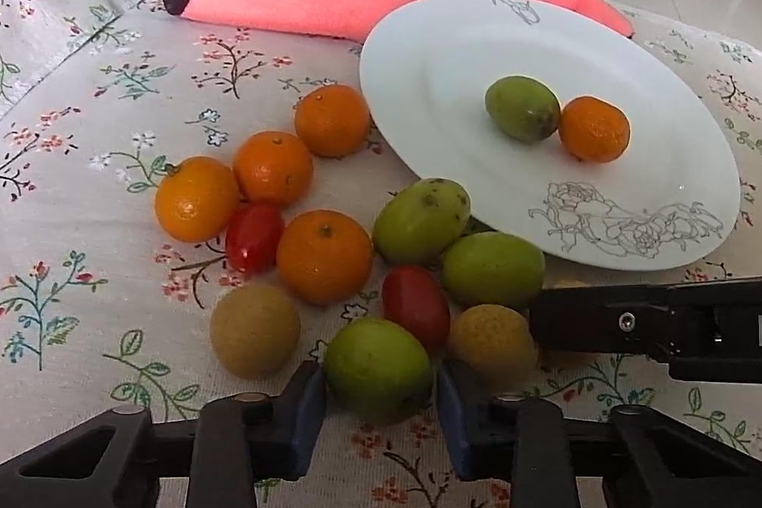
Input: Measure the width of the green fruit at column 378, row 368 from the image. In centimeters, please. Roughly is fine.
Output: 3
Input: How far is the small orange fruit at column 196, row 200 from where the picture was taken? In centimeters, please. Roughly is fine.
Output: 18
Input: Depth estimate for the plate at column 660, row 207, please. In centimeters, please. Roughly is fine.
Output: 24
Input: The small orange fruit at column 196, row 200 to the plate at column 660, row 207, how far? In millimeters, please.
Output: 202
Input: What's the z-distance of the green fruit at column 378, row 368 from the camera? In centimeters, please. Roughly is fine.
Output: 15
